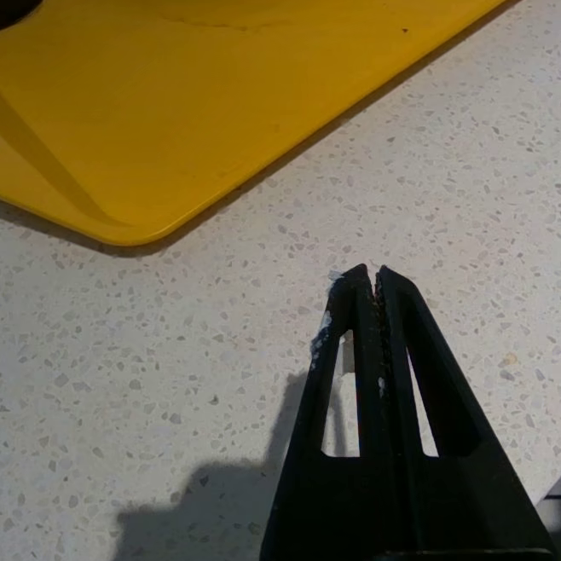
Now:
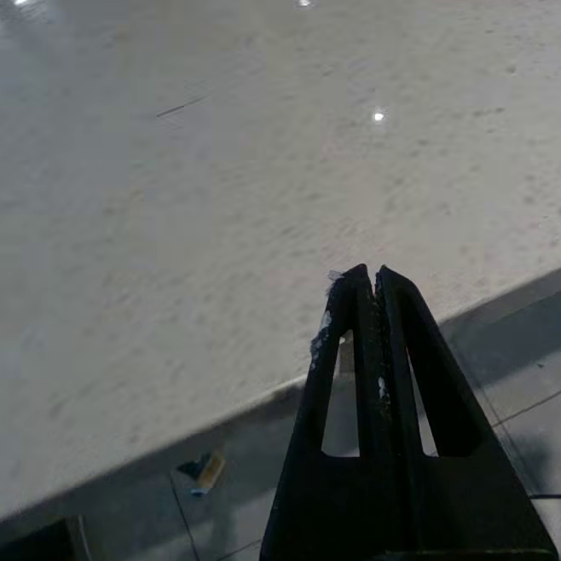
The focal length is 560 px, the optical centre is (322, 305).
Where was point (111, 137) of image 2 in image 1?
out of view
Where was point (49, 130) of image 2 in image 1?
out of view
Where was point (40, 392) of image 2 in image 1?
out of view
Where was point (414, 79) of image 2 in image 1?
[88, 455]
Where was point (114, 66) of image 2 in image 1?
out of view
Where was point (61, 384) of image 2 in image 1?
out of view
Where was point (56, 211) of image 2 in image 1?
out of view
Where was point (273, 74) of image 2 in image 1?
out of view
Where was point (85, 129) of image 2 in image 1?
out of view
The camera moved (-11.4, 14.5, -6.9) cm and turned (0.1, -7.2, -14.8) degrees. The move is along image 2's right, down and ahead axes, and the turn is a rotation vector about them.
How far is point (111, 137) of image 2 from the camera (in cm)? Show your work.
In image 1: out of view, so can't triangulate
Depth by eye ≈ 25.8 cm
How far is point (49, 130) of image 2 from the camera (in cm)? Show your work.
In image 1: out of view, so can't triangulate
Depth by eye ≈ 25.9 cm
